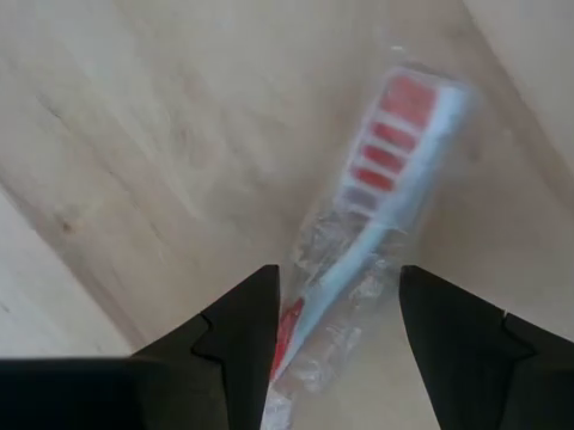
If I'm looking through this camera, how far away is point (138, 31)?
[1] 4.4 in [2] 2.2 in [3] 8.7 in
[1]

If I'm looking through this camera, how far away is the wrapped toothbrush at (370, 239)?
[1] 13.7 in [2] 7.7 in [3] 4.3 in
[3]

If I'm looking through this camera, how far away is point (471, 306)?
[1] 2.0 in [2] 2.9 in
[2]

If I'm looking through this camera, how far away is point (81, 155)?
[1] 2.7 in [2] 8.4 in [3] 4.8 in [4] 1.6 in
[3]

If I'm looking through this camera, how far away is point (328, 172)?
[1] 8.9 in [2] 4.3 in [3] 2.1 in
[2]

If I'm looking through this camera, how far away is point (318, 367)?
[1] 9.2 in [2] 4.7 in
[2]

